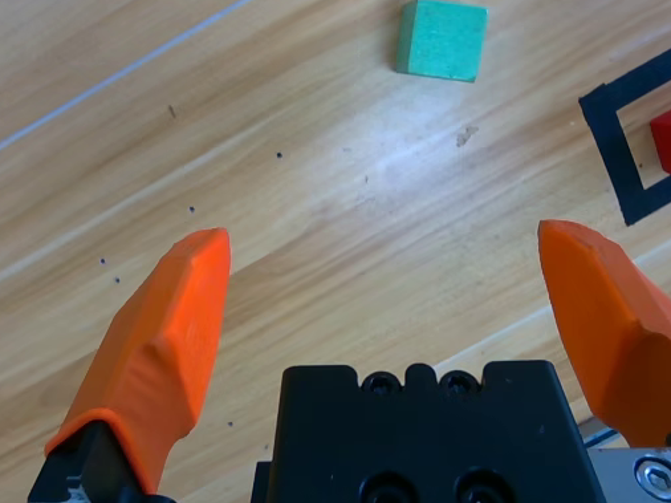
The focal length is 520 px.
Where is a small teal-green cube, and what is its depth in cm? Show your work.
Position in the image: (440, 40)
Edges: (434, 77), (447, 1)
Apparent size = √((447 - 434)² + (77 - 1)²) = 77 px
Real size ≈ 4.0 cm
Depth = focal length × real size / apparent size = 520 × 4.0 / 77 = 27.0 cm
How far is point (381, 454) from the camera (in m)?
0.066
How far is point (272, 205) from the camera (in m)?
0.343
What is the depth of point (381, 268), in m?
0.364
